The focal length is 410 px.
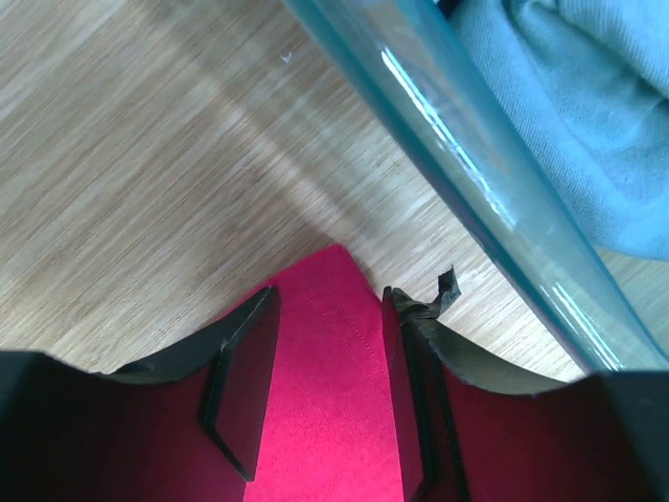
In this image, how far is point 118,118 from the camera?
0.407ft

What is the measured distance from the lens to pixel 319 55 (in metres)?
0.130

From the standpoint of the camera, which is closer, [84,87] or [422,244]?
[84,87]

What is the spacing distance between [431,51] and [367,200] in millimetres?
95

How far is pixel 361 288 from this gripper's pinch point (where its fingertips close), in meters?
0.016

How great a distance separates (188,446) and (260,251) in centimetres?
8.8

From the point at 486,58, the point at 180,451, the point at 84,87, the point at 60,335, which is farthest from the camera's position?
the point at 60,335

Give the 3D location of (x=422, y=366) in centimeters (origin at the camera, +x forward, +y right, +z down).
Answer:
(8.8, 1.9, 2.5)

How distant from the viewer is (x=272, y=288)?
14.7 centimetres

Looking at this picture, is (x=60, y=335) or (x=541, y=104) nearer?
(x=541, y=104)

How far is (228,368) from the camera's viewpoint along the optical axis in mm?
84

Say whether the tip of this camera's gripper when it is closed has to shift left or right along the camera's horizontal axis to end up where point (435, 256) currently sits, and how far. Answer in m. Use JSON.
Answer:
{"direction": "right", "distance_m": 0.042}

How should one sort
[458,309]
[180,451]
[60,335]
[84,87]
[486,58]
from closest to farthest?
[180,451] < [486,58] < [84,87] < [60,335] < [458,309]

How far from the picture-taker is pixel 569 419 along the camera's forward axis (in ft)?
0.127

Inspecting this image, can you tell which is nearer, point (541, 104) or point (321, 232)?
point (541, 104)

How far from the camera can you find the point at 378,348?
0.171 m

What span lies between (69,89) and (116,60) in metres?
0.016

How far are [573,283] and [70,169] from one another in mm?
139

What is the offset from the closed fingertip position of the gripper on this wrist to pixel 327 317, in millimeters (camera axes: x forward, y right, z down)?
(12, 0, 8)

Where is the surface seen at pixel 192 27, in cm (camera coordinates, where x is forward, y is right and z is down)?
(12.0, -4.3, -6.6)

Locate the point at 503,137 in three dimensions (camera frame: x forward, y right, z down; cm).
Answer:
(6.0, 2.5, -1.7)

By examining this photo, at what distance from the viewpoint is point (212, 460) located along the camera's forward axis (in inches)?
3.01

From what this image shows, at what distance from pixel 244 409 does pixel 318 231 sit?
6.9 centimetres

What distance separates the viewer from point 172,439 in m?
0.059

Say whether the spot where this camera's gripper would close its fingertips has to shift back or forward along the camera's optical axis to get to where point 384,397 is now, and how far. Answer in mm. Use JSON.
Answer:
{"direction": "forward", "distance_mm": 30}

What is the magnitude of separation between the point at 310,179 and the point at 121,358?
95mm

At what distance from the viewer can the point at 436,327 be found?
0.107 metres
